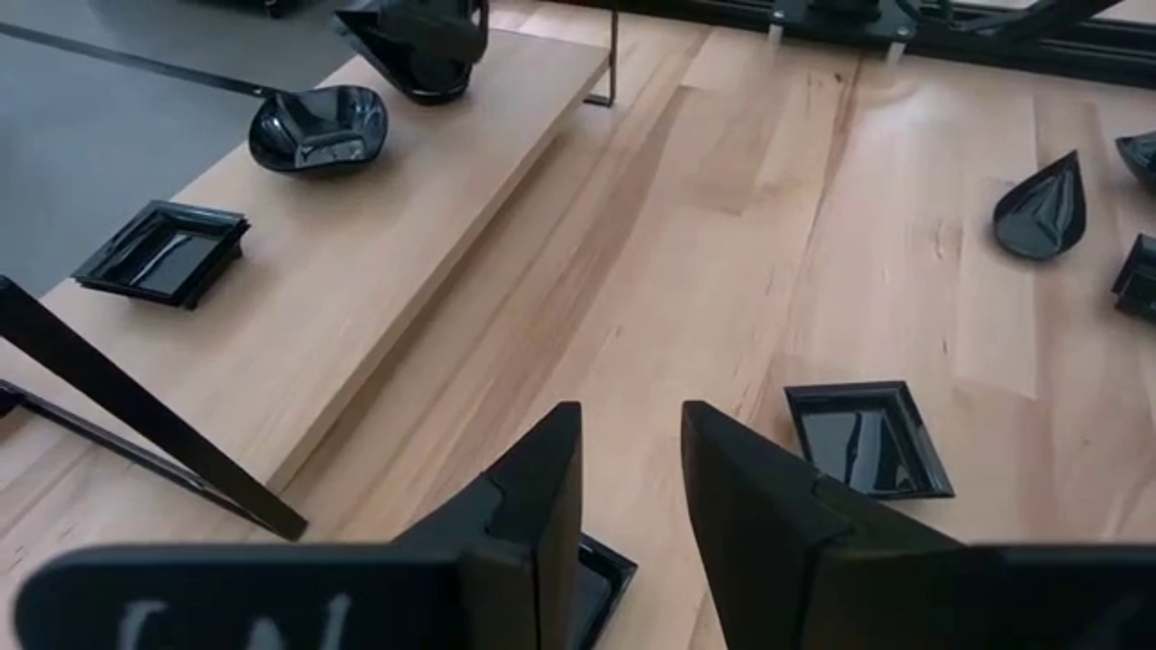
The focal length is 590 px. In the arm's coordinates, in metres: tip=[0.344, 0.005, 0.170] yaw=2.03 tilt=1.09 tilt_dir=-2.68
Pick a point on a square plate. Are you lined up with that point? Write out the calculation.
Square plate: pixel (163, 260)
Spot straight below the gripper: below the image
Gap right in the image ≈ -0.239 m
Gap up in the image ≈ 0.180 m
Image right, in the arm's axes = (cos(yaw), sin(yaw)) = (cos(2.03), sin(2.03)) = (-0.443, 0.896)
Image up, in the arm's axes = (-sin(yaw), cos(yaw)) = (-0.896, -0.443)
Move = gap right × image right + gap up × image up = -0.239 × (-0.443, 0.896) + 0.180 × (-0.896, -0.443) = (-0.055, -0.294) m
New position = tip + move = (0.344, 0.005) + (-0.055, -0.294) = (0.289, -0.289) m
Distance to move = √((-0.055)² + (-0.294)²) = 0.299 m
Lined up (within 0.02 m)? 0.299 ≥ 0.02, so no
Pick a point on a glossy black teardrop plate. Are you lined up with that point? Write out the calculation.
Glossy black teardrop plate: pixel (1041, 210)
Spot straight below the gripper: below the image
Gap right in the image ≈ 0.283 m
Gap up in the image ≈ 0.249 m
Image right, in the arm's axes = (cos(yaw), sin(yaw)) = (cos(2.03), sin(2.03)) = (-0.443, 0.896)
Image up, in the arm's axes = (-sin(yaw), cos(yaw)) = (-0.896, -0.443)
Move = gap right × image right + gap up × image up = 0.283 × (-0.443, 0.896) + 0.249 × (-0.896, -0.443) = (-0.348, 0.143) m
New position = tip + move = (0.344, 0.005) + (-0.348, 0.143) = (-0.004, 0.148) m
Distance to move = √((-0.348)² + 0.143²) = 0.376 m
Lined up (within 0.02 m)? 0.376 ≥ 0.02, so no
